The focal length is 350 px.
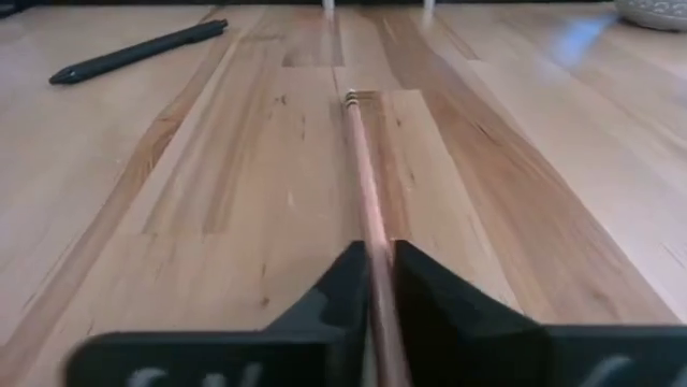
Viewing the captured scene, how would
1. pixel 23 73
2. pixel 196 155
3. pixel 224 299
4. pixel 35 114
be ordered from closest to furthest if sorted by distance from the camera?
pixel 224 299 < pixel 196 155 < pixel 35 114 < pixel 23 73

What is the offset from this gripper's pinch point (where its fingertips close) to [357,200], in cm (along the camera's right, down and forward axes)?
(-0.7, -1.5, 4.7)

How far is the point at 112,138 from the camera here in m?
0.198

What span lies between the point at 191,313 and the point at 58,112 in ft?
0.670

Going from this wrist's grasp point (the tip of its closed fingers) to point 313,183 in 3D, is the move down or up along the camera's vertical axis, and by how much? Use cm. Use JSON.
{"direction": "up", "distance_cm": 2.3}

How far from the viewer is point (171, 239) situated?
13.9 centimetres

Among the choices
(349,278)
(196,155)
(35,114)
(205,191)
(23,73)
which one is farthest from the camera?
(23,73)

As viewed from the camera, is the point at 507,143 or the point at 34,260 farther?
the point at 507,143

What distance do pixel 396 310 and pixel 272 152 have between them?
0.397 feet

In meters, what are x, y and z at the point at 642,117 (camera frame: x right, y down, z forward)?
(0.192, -0.050, 0.227)

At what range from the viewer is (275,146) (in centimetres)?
19.2

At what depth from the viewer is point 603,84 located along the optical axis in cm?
27.1

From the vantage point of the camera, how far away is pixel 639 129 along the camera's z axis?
8.47 inches

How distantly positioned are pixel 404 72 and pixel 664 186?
7.24 inches

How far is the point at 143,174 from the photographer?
17.1 centimetres

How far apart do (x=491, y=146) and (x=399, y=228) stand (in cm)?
8.9

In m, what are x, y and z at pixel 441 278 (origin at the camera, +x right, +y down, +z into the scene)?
(0.020, 0.019, 0.077)

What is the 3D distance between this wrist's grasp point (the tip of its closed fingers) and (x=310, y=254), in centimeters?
3.5

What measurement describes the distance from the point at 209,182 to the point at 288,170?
0.038 metres

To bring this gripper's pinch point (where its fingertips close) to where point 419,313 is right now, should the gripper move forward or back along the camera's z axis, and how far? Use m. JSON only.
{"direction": "back", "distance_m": 0.032}

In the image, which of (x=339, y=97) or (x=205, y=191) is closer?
(x=205, y=191)

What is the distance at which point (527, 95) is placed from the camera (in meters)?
0.253

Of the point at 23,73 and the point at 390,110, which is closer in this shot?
the point at 390,110

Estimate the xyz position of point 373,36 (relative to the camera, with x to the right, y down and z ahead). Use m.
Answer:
(0.023, -0.162, 0.359)

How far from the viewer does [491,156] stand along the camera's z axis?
187 mm

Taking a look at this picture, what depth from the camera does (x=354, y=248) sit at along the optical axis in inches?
3.82

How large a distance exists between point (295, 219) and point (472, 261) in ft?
0.237
